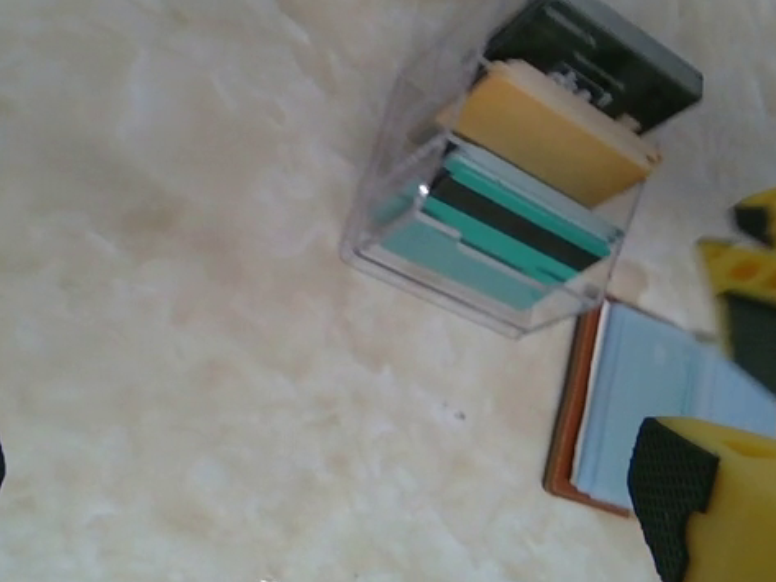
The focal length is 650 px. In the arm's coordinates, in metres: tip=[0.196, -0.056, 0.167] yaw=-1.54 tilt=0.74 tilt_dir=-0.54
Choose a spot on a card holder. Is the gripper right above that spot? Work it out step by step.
Card holder: pixel (563, 423)
Spot straight below the gripper: (120, 359)
Error right in the picture ≈ 0.210 m
Error up in the picture ≈ -0.036 m
Picture right, in the arm's axes = (cos(yaw), sin(yaw)) = (cos(-1.54), sin(-1.54)) = (0.031, -1.000)
Picture up, in the arm's axes = (-sin(yaw), cos(yaw)) = (1.000, 0.031)
Move = error right × picture right + error up × picture up = 0.210 × (0.031, -1.000) + (-0.036) × (1.000, 0.031) = (-0.029, -0.211) m
New position = tip + move = (0.196, -0.056) + (-0.029, -0.211) = (0.167, -0.267) m
Distance to move = √((-0.029)² + (-0.211)²) = 0.213 m
Lined up (within 0.02 m)? 0.213 ≥ 0.02, so no
